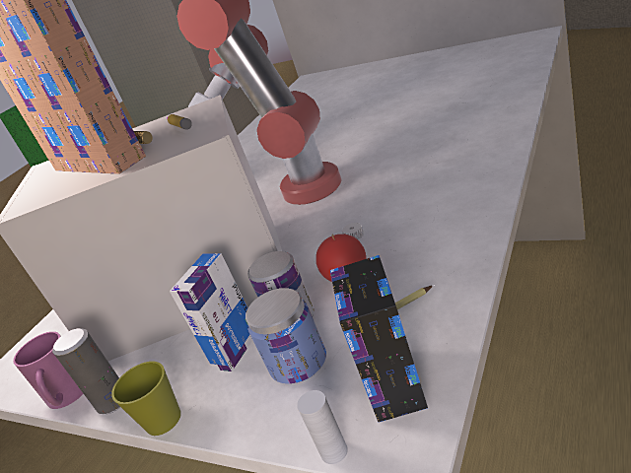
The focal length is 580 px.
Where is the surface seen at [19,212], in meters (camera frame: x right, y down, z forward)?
(-0.441, -0.036, 0.858)

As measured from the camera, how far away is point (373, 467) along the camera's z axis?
652 millimetres

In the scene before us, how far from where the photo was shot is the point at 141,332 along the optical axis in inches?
38.45

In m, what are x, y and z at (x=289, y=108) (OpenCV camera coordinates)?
(-0.053, -0.258, 1.164)

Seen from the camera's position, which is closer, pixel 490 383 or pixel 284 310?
pixel 284 310

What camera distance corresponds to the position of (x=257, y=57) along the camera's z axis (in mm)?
1134

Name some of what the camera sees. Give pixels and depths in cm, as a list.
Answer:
- box [377,339]: 63.6 cm
- cylinder [322,427]: 64.1 cm
- mug [46,371]: 88.7 cm
- can [88,369]: 82.7 cm

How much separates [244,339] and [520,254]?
1.500 m

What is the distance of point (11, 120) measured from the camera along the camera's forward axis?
2.589 m

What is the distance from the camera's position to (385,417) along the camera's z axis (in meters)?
0.698

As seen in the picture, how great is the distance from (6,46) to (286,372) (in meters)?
0.614

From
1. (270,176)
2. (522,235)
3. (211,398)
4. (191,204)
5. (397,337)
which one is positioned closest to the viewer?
(397,337)

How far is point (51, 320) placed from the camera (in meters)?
1.171

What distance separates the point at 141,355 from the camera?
97.4 cm

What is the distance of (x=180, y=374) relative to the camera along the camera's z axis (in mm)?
897

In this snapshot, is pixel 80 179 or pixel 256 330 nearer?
pixel 256 330

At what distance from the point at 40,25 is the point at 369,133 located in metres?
0.871

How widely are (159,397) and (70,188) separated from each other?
1.140 feet
